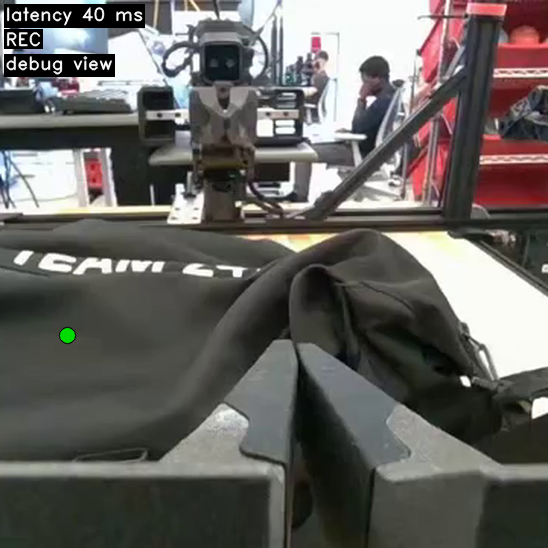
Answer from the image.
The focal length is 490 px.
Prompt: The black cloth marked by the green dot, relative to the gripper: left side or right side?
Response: left

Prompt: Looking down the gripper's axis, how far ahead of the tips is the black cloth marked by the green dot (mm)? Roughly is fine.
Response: 176 mm

